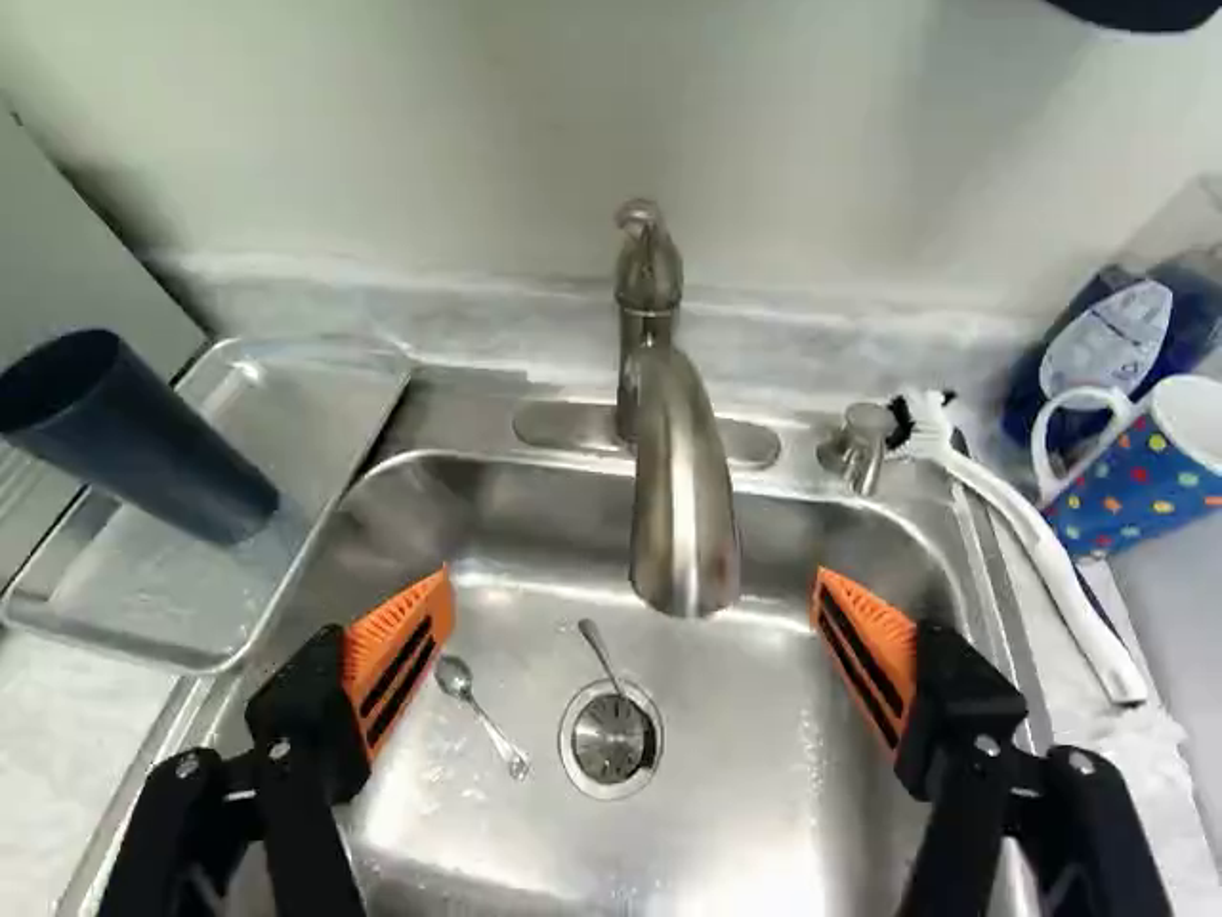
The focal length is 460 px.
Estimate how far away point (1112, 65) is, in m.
0.259
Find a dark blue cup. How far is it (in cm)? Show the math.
Location: (146, 436)
Endpoints: (113, 491), (167, 386)
Size in the image = sqrt((167 - 113)^2 + (491 - 386)^2) = 118 px
Real size ≈ 8.1 cm
Distance = focal length * real size / size in the image = 460 * 8.1 / 118 = 31.6 cm
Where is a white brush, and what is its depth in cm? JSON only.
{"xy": [1032, 543], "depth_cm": 37.0}
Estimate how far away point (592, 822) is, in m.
0.463
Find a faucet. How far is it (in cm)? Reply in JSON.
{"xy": [682, 488], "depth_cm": 18.8}
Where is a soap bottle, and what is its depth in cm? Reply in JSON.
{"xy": [1129, 325], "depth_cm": 30.4}
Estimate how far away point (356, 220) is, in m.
0.422
